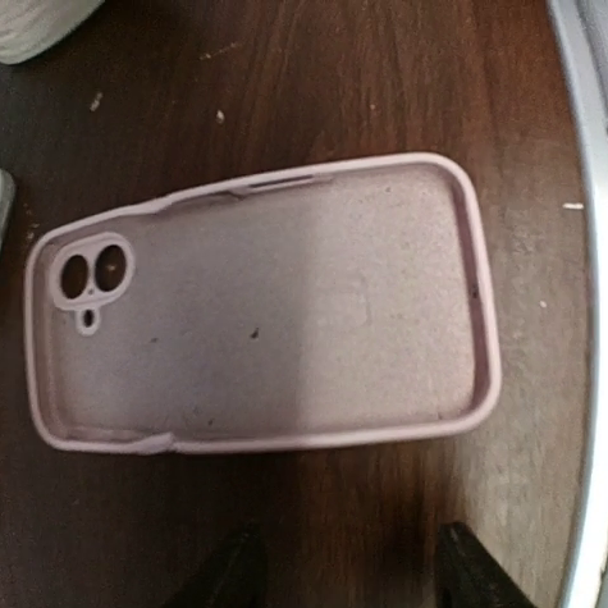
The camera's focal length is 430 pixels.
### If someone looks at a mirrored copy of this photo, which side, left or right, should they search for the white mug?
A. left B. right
B

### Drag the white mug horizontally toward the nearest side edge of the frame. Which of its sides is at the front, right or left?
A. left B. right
A

